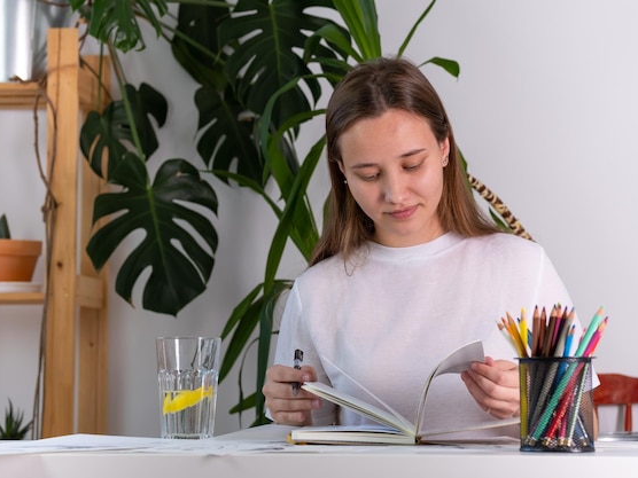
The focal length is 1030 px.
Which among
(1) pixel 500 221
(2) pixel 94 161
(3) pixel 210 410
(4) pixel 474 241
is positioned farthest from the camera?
(2) pixel 94 161

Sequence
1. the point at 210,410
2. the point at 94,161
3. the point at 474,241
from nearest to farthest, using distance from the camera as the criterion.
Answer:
the point at 210,410
the point at 474,241
the point at 94,161

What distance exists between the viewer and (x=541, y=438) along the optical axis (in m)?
1.02

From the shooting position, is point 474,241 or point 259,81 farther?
point 259,81

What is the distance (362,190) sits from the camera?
1.64 m

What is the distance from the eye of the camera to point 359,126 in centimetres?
163

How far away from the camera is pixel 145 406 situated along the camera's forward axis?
2898 mm

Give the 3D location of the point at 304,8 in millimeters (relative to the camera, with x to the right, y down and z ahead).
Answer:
(-36, -586, 2614)

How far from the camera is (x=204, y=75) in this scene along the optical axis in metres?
2.87

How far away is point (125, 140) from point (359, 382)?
1.50 meters

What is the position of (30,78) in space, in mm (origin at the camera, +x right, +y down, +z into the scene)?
(-784, -436, 2801)

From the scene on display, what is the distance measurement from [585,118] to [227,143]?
0.96 metres

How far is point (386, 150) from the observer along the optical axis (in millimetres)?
1598

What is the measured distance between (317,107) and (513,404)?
1662mm

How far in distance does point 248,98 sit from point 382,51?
0.43 metres

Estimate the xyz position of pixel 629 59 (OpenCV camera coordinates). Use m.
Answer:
(0.81, -0.47, 2.68)

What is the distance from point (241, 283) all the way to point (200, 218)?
0.88 feet

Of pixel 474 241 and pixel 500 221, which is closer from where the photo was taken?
pixel 474 241

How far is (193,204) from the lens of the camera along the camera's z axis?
296cm

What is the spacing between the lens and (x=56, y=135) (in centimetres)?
274

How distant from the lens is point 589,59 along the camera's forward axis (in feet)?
8.86

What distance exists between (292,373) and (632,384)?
1.45m

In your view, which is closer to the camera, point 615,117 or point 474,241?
point 474,241
